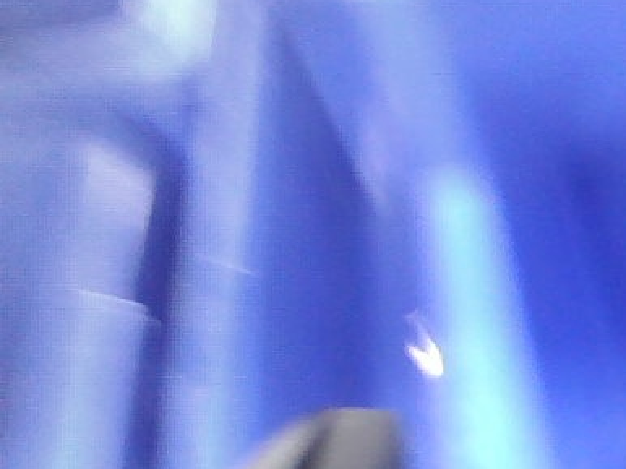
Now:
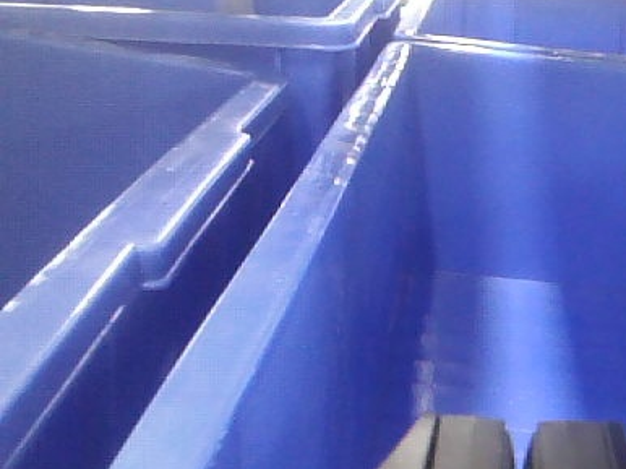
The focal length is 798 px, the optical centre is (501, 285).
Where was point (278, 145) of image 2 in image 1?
[164, 217]
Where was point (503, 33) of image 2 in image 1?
out of view
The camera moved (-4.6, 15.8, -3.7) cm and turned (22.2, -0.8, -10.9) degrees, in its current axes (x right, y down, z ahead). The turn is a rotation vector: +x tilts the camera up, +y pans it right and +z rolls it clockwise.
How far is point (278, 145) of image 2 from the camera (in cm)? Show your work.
In image 1: (164, 217)
Lens distortion: small
Without the rotation = (164, 217) rotated by (-22.2, 0.8, 10.9) degrees = (157, 467)
Disparity in y = 467 - 145 = 322 px
Pixels from centre = 467 - 285 = 182 px
Depth = (focal length · move down - pixels from centre · move ahead) / disparity = (798 · 15.8 - 182 · (-3.7)) / 322 = (12608.4 - (-673.4)) / 322 = 13281.8 / 322 = 41.2 cm
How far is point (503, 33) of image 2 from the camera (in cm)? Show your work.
In image 1: out of view, so can't triangulate
Depth by eye ≈ 99.7 cm
